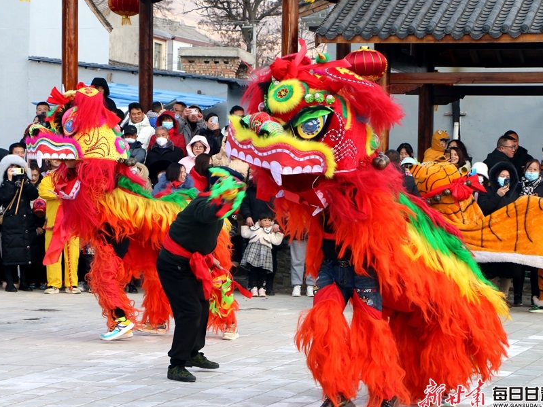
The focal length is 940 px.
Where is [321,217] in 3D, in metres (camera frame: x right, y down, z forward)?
(0.29, 0.08, 5.48)

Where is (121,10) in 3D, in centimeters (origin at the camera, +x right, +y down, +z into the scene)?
(-222, -287, 1387)

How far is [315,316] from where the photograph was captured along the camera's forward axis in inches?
207

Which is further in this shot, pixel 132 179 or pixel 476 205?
pixel 476 205

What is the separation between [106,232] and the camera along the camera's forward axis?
7.91 meters

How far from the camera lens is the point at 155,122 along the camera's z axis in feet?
40.5

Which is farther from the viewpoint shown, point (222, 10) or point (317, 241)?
point (222, 10)

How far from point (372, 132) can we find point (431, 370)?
142 cm

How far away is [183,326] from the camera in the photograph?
21.0ft

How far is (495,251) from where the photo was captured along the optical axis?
9.84m

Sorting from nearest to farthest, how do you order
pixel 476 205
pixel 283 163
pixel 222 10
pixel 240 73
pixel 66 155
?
pixel 283 163
pixel 66 155
pixel 476 205
pixel 240 73
pixel 222 10

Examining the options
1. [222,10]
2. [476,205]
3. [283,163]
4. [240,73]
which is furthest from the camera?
[222,10]

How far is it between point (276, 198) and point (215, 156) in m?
5.74

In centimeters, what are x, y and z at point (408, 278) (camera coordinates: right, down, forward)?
(77, 42, 530)

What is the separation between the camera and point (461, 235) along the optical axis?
5872 mm

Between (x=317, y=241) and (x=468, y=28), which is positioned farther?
(x=468, y=28)

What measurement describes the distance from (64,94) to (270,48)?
3107 cm

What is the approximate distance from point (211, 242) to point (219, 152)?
16.5 ft

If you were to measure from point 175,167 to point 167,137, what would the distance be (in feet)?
8.44

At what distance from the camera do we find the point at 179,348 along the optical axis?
6331mm

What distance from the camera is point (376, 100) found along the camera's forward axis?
522 cm

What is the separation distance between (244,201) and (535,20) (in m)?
3.95

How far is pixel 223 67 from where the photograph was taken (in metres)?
25.2
